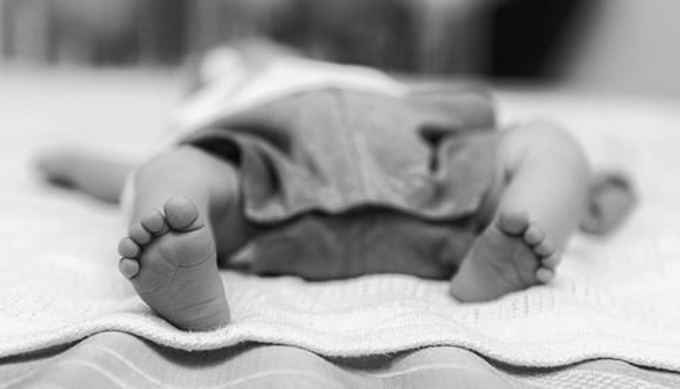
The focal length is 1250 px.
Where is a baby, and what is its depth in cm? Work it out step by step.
Position in the image: (339, 189)
Edges: (49, 177), (588, 185)
Size in the image = √((588 − 49)² + (185 − 177)²) = 539 px
True size ≈ 34.0 cm
Depth = focal length × true size ÷ size in the image = 1250 × 34.0 ÷ 539 = 78.8 cm
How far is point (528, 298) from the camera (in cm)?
69.9
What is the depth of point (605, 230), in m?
0.90
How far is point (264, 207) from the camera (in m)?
0.79
